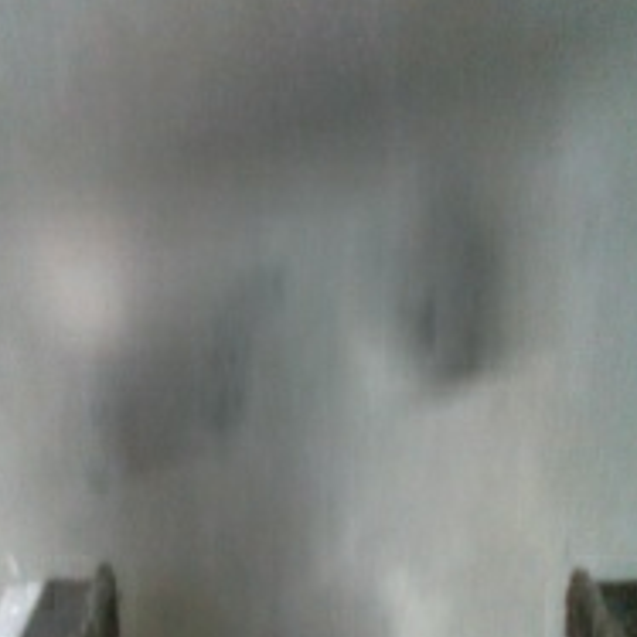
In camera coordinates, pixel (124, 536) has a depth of 94mm.
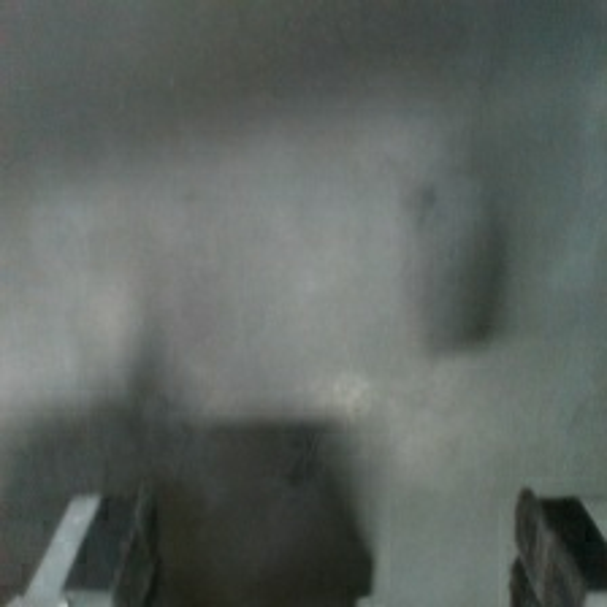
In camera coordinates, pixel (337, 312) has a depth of 89mm.
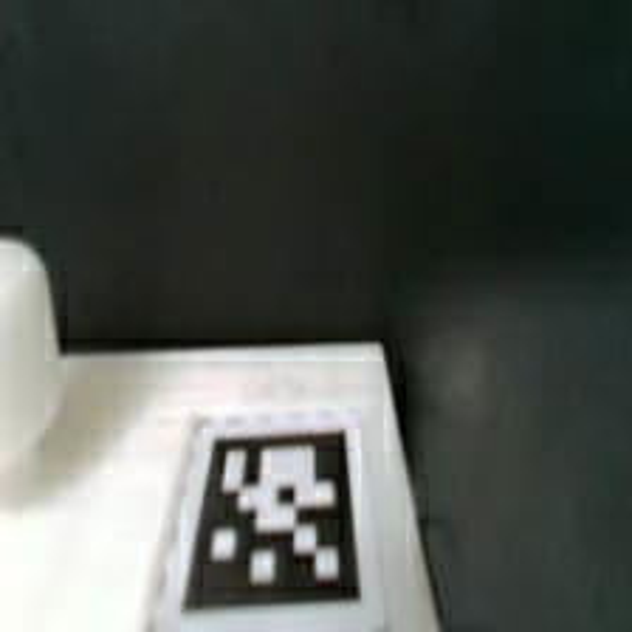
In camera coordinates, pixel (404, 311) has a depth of 83mm.
